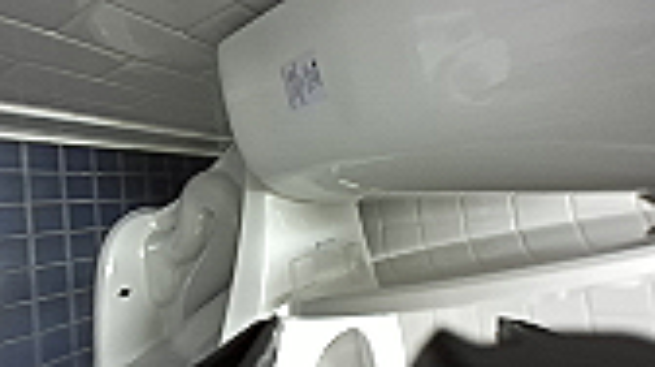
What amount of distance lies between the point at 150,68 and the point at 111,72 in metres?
0.04

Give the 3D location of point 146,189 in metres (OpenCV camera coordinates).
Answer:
(-0.360, -0.008, 0.711)

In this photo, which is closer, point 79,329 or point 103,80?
point 103,80

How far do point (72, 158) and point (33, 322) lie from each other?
0.27 meters

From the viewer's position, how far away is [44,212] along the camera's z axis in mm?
571

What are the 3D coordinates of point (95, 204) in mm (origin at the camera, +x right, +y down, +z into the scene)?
(-414, 22, 633)

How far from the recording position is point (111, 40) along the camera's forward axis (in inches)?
13.85

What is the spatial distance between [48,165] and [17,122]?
0.09 m

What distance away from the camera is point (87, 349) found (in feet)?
1.92

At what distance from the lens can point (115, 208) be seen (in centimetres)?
66.0

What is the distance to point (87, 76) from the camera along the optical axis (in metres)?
0.41

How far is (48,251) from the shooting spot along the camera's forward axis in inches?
22.29

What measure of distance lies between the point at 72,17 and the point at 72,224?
1.354ft

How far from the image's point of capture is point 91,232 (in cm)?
62.2

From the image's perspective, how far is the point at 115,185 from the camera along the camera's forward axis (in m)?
0.67

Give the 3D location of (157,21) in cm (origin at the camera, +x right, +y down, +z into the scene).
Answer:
(-15.7, -16.4, 33.2)

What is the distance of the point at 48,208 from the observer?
57.5cm

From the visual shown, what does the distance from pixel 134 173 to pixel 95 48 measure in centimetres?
38.4

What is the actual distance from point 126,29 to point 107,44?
0.122 ft
